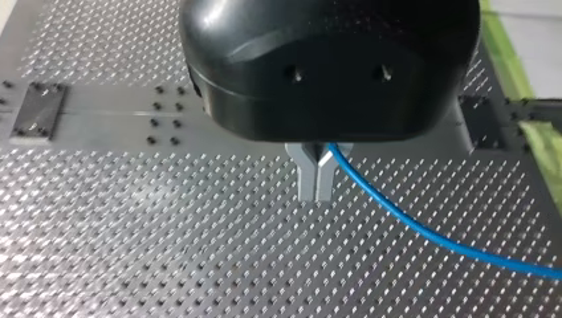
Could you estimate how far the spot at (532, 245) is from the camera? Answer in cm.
50.6 cm.
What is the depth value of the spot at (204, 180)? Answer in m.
About 0.517 m.
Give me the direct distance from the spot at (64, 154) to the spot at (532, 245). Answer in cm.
My estimate is 60.5 cm.
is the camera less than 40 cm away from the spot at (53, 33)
No
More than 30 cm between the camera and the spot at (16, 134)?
Yes
